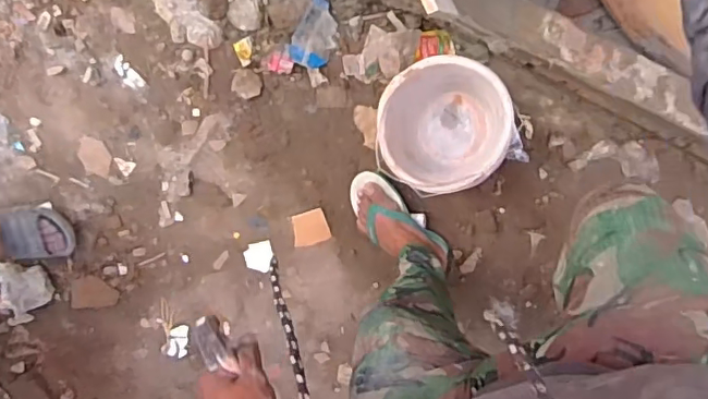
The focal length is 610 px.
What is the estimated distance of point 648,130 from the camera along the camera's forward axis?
125.2cm

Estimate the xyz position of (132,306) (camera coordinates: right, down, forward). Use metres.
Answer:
(-0.534, 0.259, 1.464)

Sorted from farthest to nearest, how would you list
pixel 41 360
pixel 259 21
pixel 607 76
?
pixel 41 360 > pixel 259 21 > pixel 607 76

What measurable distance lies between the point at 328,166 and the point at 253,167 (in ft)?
0.558

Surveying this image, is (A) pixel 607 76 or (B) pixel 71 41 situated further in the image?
(B) pixel 71 41

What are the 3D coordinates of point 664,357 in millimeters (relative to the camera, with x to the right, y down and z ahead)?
(301, 152, 588)

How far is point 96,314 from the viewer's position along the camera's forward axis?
1458mm

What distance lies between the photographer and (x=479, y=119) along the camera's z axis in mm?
1307

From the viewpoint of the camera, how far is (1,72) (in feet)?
4.496

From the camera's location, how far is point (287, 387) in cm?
138.4

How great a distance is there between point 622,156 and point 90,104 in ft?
3.958

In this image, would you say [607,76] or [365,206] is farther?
[365,206]

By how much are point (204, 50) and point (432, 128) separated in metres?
0.531

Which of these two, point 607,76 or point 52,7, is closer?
point 607,76

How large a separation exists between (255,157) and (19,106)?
0.555m

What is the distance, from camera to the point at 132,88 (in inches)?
53.56

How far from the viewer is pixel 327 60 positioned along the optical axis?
1344 millimetres

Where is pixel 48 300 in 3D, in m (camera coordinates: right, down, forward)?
(-0.719, 0.237, 1.430)

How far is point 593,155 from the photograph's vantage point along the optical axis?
1.351m

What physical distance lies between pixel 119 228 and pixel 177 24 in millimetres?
487

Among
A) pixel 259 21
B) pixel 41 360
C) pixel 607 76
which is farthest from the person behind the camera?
pixel 41 360

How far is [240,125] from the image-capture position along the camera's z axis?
1364 millimetres

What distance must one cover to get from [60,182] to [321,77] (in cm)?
64.9
